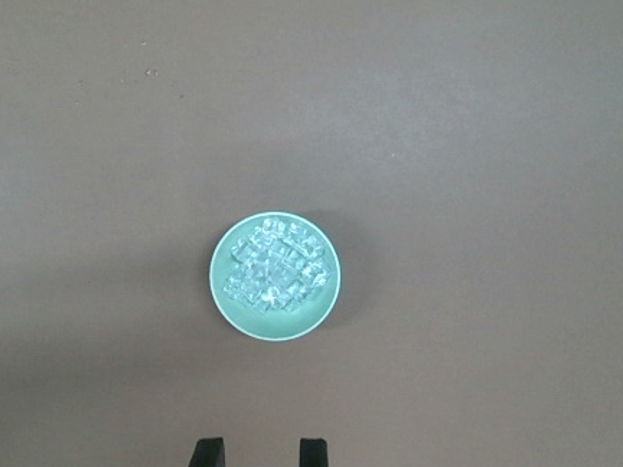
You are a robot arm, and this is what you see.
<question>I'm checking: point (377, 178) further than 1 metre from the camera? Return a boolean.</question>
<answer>false</answer>
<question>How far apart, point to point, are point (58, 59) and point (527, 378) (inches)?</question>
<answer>Around 24.7 inches, point to point.</answer>
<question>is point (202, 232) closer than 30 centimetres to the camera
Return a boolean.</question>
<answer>false</answer>
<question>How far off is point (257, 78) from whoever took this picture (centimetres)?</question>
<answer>Roughly 60.3 centimetres from the viewpoint.</answer>
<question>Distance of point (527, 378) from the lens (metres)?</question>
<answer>The depth is 0.636 metres.</answer>
